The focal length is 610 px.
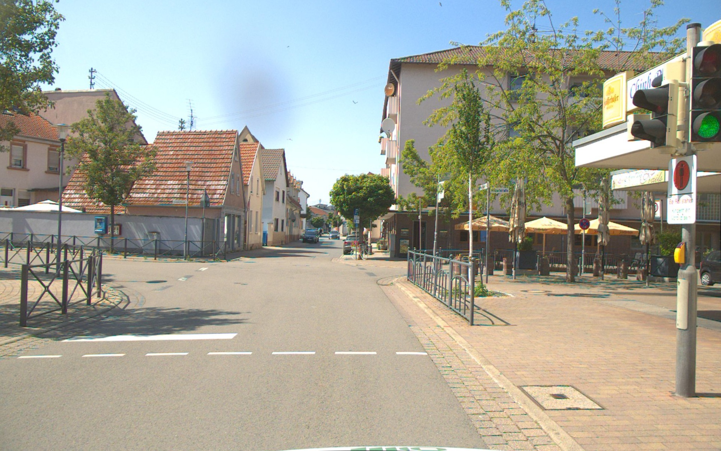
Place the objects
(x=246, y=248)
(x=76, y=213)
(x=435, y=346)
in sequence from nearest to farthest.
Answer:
(x=435, y=346) → (x=76, y=213) → (x=246, y=248)

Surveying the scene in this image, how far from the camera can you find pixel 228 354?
23.7 feet

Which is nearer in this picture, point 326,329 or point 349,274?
point 326,329

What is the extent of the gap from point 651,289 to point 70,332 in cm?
1433

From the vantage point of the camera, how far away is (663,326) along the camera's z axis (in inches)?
367

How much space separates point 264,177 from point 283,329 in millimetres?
40660

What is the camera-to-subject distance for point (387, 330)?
905cm

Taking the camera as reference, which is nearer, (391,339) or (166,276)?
(391,339)

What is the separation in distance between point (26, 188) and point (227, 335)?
137 feet

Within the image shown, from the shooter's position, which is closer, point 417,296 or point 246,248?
point 417,296

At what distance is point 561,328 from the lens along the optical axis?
9.23 meters

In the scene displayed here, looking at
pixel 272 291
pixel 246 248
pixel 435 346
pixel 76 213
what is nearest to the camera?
pixel 435 346

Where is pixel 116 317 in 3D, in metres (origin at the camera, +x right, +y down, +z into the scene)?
(-4.72, 1.71, 11.46)

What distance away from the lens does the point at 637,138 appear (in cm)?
575

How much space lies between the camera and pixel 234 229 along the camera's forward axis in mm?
40271

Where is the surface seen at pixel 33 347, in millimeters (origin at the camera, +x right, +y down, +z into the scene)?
(-4408, 1588, 8031)

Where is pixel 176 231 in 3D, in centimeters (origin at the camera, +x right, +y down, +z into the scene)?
(-1022, 51, 3259)

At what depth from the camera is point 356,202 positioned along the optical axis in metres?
36.4

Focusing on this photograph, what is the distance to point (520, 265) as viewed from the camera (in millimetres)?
22808

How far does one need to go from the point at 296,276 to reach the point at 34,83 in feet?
36.4

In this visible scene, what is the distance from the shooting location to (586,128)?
21.4 m

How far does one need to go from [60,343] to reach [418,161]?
27787 mm

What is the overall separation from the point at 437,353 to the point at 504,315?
3495mm
